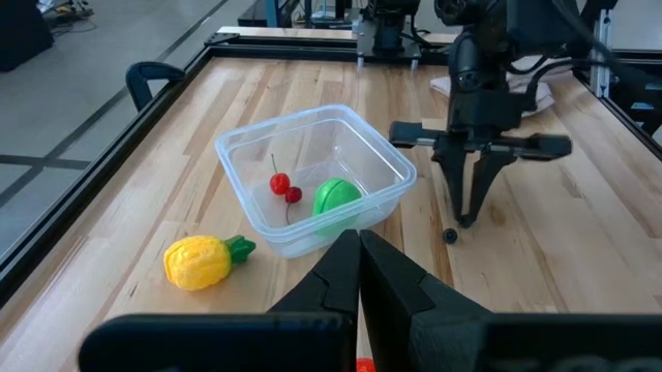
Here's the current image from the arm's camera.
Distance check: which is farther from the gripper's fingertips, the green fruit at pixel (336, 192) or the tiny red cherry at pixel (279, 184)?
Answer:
tiny red cherry
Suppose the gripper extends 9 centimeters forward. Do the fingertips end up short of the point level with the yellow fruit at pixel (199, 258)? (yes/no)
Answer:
yes
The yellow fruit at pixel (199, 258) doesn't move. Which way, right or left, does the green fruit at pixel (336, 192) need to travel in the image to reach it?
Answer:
left
